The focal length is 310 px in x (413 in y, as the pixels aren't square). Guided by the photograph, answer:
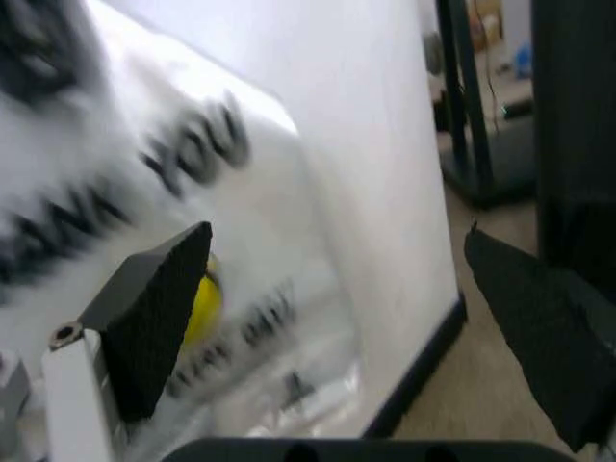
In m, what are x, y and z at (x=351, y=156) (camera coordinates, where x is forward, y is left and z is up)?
(0.454, -0.065, 0.082)

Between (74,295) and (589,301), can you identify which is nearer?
(589,301)

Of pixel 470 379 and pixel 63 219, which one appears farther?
pixel 470 379

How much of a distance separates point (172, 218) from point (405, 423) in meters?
0.50

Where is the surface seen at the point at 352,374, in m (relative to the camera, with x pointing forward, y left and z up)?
(0.339, -0.050, -0.116)

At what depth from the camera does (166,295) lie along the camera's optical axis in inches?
3.57

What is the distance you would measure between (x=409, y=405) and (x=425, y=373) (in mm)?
59

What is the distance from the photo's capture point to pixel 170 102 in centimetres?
26.5

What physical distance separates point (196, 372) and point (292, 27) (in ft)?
1.03

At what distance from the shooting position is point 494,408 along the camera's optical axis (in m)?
0.55

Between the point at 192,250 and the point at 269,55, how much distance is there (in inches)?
12.10

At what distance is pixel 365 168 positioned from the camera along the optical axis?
471mm

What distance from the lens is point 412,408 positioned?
1.933 feet

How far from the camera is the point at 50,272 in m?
0.23

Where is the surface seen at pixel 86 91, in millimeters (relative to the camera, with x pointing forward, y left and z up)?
(238, 170, 81)

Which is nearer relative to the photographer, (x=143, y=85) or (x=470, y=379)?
(x=143, y=85)

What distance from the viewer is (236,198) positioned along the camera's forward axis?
28.8 cm

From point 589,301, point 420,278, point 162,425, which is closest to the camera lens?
point 589,301

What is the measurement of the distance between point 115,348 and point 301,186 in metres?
0.24

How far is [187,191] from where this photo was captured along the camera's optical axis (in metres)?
0.28

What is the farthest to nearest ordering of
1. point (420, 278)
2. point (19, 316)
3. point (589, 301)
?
1. point (420, 278)
2. point (19, 316)
3. point (589, 301)

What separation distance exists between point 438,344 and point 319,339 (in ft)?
1.22

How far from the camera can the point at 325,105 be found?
0.42m
